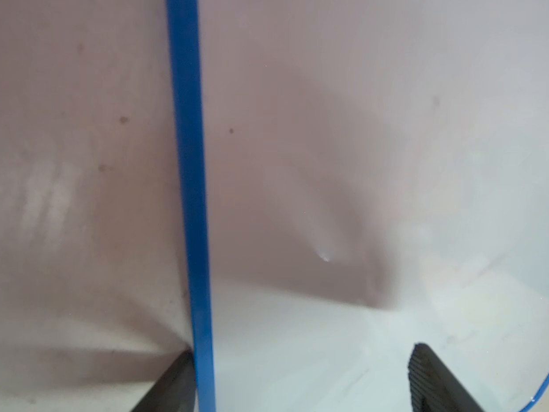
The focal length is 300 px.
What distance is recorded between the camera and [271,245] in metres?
0.09

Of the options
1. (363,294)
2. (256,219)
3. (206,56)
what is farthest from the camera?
(363,294)

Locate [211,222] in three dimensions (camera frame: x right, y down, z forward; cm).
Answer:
(-1.6, 0.4, 8.0)

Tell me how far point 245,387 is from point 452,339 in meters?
0.10

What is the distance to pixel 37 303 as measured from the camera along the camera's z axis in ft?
0.26

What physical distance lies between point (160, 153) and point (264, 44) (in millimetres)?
32

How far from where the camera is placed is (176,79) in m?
0.06

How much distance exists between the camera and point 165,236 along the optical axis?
79 millimetres

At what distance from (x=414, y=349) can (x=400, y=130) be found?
0.06m

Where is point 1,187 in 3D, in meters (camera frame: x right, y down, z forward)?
(-0.056, -0.004, 0.065)

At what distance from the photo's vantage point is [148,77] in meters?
0.06

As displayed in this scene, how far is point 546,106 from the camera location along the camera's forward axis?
8.9 cm

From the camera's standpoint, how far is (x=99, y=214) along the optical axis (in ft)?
0.24

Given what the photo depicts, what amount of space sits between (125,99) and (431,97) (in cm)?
7.5

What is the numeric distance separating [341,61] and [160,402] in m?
0.09

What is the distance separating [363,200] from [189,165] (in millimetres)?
51

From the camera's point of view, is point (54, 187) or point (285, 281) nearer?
point (54, 187)

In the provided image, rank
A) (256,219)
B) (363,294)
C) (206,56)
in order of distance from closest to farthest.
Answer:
(206,56) < (256,219) < (363,294)

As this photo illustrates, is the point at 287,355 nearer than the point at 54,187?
No

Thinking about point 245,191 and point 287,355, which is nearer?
point 245,191

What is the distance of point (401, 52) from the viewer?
0.231 feet

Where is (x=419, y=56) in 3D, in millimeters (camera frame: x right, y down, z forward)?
(37, -35, 72)

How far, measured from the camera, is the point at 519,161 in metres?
0.10
